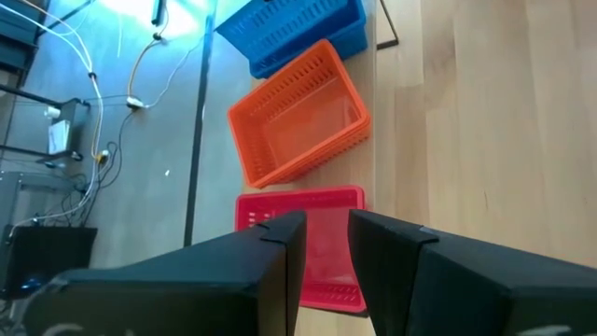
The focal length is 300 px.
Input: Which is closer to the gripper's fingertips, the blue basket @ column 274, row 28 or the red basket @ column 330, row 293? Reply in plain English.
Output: the red basket
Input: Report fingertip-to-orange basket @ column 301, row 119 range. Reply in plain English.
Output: About 295 mm straight-line.
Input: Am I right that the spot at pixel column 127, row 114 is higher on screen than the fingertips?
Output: Yes.
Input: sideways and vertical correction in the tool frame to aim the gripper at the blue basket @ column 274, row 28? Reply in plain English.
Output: You'd move 43 mm to the left and 93 mm up.
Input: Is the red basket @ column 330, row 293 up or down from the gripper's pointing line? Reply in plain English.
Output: To aim directly at the red basket @ column 330, row 293, the end effector must shift, in its own frame, down.
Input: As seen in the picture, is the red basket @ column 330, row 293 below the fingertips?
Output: Yes.
